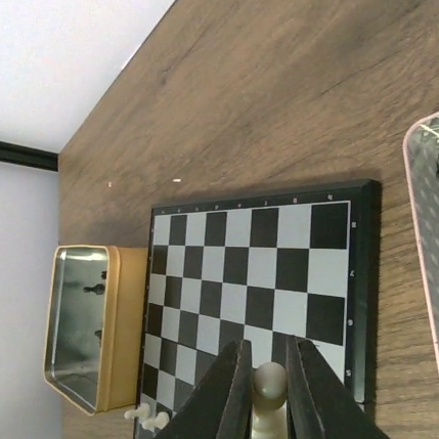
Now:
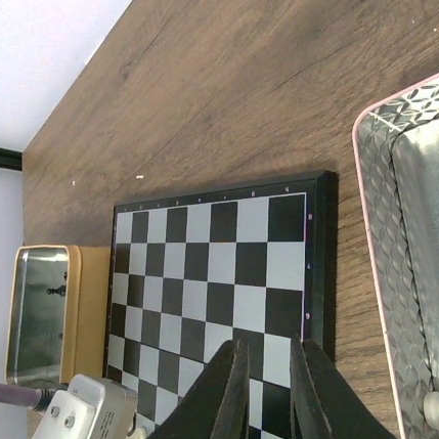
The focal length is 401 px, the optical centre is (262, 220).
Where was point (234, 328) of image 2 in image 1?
[274, 332]
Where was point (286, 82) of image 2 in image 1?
[328, 90]
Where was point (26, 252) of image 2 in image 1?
[64, 251]
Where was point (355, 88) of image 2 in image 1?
[400, 98]
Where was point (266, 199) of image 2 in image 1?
[308, 206]
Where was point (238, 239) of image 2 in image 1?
[279, 245]
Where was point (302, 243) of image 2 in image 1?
[345, 250]
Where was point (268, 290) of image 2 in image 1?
[310, 295]
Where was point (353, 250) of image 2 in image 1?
[396, 258]
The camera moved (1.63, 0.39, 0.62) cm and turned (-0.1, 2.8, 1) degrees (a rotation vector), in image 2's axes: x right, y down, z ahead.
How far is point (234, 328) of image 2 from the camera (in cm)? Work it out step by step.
In image 1: (274, 332)
Lens distortion: small
With the camera's turn undone = (274, 332) rotated by (0.1, -2.8, -1) degrees = (256, 331)
Parallax in x = 256 - 234 = 22 px
Pixels from centre = 256 - 262 = -6 px
Depth = (focal length · move right - pixels from centre · move ahead) / parallax = (401 · 1.63 - (-6) · 0.62) / 22 = (653.63 - (-3.72)) / 22 = 657.35 / 22 = 29.9 cm
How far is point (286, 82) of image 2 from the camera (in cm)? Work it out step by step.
In image 1: (328, 90)
Lens distortion: small
With the camera's turn undone = (328, 90) rotated by (0.1, -2.8, -1) degrees = (306, 89)
Parallax in x = 306 - 286 = 20 px
Pixels from centre = 306 - 262 = 44 px
Depth = (focal length · move right - pixels from centre · move ahead) / parallax = (401 · 1.63 - 44 · 0.62) / 20 = (653.63 - 27.28) / 20 = 626.35 / 20 = 31.3 cm
